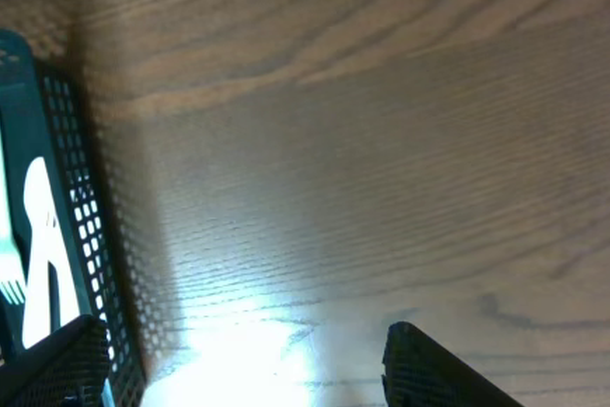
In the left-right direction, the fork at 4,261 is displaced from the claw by 18.4 centimeters to the left.
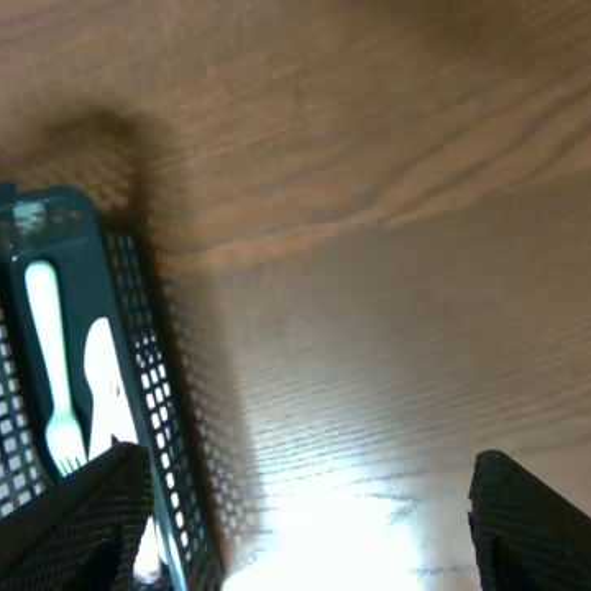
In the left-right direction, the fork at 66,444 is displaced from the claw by 16.6 centimeters to the left.
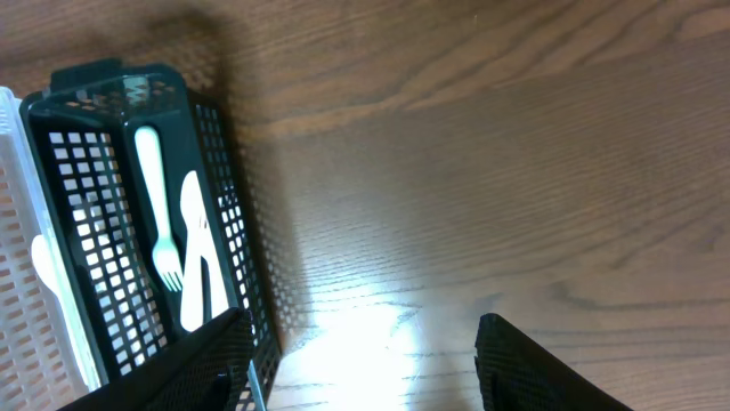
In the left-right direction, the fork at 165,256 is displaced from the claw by 18.5 centimeters to the left.
